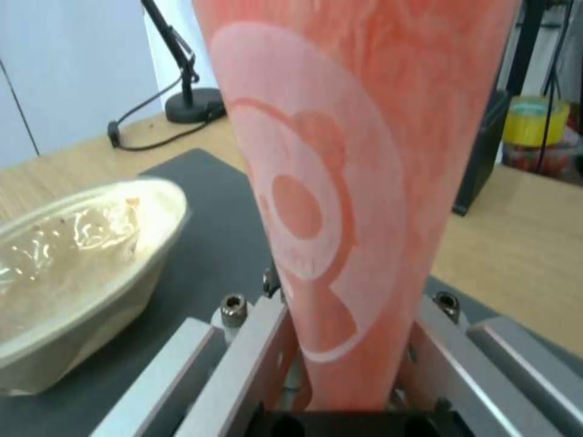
**Is the spot at (213, 208) located more distant from the camera compared to the spot at (534, 137)? True or false?**
false

**In this picture, how far from the camera is the spot at (87, 388)?**
24.6 centimetres.

**Who is nearer to the camera, the spot at (174, 276) or the spot at (557, 210)?**
The closer one is the spot at (174, 276).

**What's the z-distance of the spot at (545, 320) from the camera?**
Roughly 27.2 centimetres from the viewpoint.

**From this vantage point, how far off is the spot at (138, 187)?**
About 30.9 centimetres.

**Any idea how far the spot at (138, 187) is from the spot at (213, 208)?**
Just about 11.9 centimetres.

**Checking: how far is the spot at (174, 276) from the spot at (87, 388)?**
That's roughly 11.0 centimetres.

